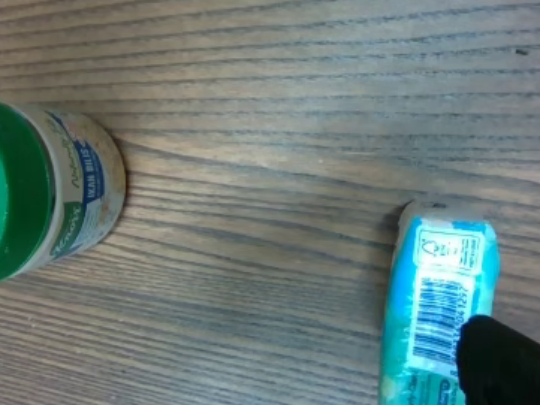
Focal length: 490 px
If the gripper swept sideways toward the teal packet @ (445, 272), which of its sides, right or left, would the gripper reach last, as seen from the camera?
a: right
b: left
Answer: a: right
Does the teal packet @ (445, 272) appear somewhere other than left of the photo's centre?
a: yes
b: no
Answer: a: yes
